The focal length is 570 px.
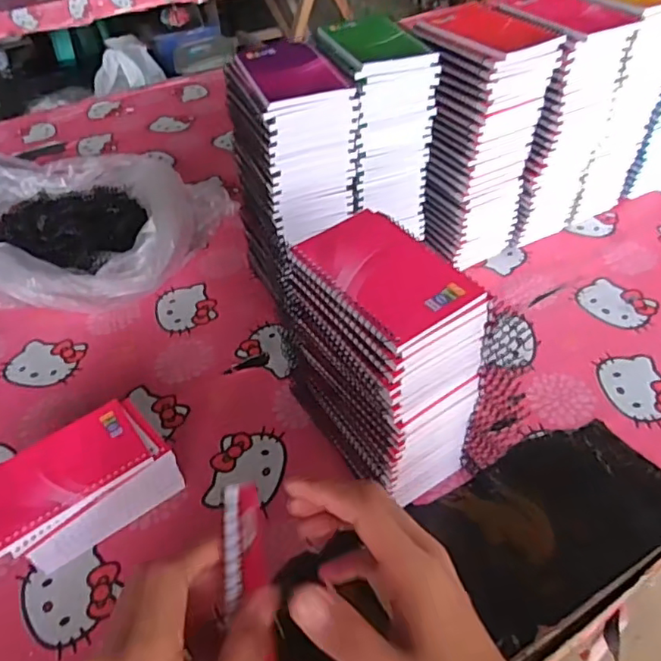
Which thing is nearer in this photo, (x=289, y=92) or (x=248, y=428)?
(x=289, y=92)

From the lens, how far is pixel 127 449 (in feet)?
1.64

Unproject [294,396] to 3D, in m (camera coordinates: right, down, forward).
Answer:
(-0.039, 0.069, 0.610)

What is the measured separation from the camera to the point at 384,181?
0.64 m

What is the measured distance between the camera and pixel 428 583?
28.5 cm

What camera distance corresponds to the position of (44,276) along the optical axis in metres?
0.67

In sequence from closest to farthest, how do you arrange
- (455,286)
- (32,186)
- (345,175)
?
1. (455,286)
2. (345,175)
3. (32,186)

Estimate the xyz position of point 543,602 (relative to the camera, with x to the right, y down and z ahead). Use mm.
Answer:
(165, 210, 467)

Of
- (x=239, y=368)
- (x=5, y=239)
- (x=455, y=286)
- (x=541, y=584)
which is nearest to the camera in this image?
(x=455, y=286)

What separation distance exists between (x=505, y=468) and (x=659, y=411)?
0.18 meters

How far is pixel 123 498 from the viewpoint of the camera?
20.97 inches

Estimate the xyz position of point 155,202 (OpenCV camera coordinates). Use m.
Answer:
(-0.224, -0.165, 0.703)

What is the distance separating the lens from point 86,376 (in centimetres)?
64.3

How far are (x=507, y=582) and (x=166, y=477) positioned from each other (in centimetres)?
30.8

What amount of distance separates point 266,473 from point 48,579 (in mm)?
202

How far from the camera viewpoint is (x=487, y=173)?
64.1 cm

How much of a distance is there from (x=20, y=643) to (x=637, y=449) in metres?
0.56

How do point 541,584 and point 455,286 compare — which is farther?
point 541,584

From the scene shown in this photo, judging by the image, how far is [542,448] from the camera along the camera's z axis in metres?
0.56

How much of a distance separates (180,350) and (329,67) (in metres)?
0.35

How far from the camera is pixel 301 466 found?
55.7 centimetres

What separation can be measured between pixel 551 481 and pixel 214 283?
45.8 centimetres

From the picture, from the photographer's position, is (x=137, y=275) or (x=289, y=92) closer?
(x=289, y=92)
